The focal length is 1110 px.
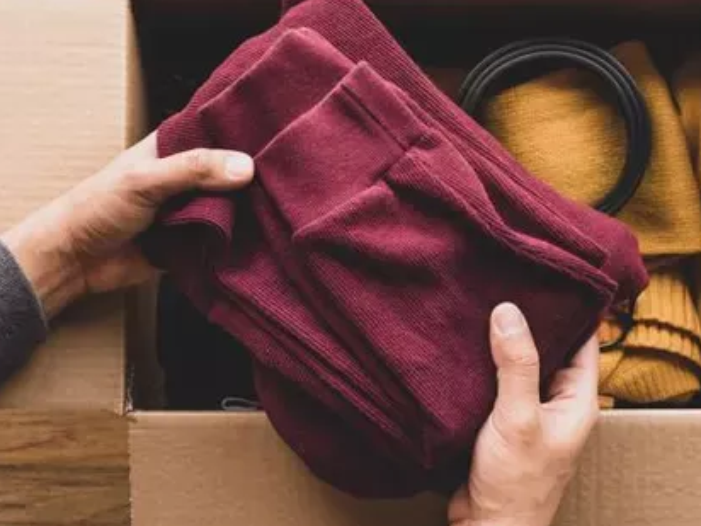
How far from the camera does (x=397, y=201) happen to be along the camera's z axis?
59cm

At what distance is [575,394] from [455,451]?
83mm

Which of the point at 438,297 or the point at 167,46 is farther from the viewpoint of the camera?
the point at 167,46

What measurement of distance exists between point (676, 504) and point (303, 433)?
226 millimetres

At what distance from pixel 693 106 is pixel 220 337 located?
0.36 metres

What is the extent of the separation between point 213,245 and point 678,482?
0.30 m

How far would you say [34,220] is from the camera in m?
0.65

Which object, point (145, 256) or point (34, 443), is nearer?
point (145, 256)

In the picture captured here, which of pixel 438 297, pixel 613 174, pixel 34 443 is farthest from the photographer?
pixel 34 443

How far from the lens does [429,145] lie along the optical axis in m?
0.60

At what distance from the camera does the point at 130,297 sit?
0.69 metres

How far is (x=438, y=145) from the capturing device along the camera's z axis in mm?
601

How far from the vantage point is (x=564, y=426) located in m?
0.61

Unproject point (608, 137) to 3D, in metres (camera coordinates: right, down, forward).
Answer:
(0.17, -0.08, 0.73)

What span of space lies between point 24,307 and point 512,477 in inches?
11.5

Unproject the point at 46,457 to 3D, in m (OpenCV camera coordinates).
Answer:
(-0.27, 0.18, 1.03)

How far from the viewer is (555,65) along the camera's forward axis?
0.74 meters

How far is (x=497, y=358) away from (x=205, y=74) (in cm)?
35

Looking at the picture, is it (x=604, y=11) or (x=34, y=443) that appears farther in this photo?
(x=34, y=443)

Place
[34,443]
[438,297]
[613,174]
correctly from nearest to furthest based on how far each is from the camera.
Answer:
[438,297], [613,174], [34,443]

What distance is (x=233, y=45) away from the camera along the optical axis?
0.81 meters

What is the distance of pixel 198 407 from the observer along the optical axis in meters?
0.77

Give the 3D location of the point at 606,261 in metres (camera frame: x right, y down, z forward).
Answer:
(0.14, 0.00, 0.61)
